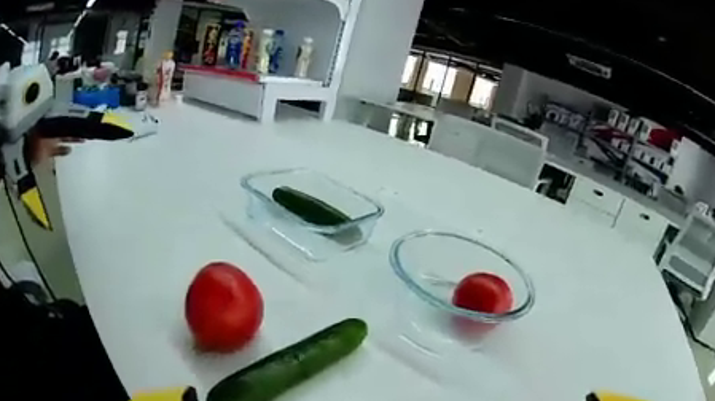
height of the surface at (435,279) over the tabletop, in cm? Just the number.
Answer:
0.0
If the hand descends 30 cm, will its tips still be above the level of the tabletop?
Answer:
No.
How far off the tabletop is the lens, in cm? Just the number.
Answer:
23.6
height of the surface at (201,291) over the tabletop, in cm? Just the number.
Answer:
5.8
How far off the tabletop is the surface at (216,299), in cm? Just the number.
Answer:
5.6
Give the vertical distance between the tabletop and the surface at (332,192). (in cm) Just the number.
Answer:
4.6
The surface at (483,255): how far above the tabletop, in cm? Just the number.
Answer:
5.5
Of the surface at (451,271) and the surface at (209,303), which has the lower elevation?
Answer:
surface at (451,271)
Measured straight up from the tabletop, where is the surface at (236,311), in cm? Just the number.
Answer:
4.8
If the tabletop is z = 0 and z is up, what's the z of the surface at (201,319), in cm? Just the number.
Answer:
4.1
